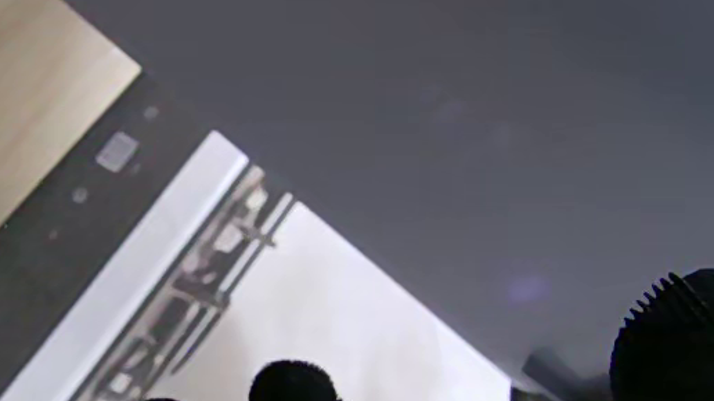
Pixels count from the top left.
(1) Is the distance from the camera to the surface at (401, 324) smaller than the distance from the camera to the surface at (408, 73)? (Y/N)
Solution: N
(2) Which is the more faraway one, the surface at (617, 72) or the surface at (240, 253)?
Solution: The surface at (240, 253)
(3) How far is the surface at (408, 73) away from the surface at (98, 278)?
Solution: 30.5 cm
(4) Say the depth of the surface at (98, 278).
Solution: 44.0 cm
